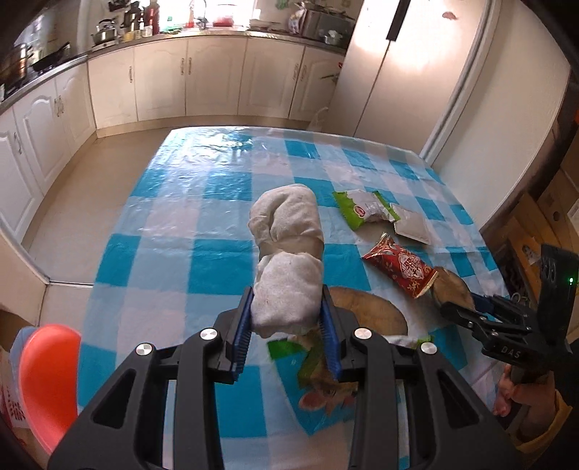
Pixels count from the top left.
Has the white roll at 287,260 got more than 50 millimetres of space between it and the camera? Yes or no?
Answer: yes
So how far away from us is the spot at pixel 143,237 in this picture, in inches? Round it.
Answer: roughly 7 inches
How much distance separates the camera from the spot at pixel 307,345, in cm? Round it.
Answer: roughly 14 centimetres
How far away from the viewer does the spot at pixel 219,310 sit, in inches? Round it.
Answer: roughly 6 inches
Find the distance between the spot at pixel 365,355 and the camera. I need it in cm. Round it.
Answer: roughly 7 centimetres
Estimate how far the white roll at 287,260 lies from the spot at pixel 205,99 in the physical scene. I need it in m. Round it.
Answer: roughly 1.69 metres
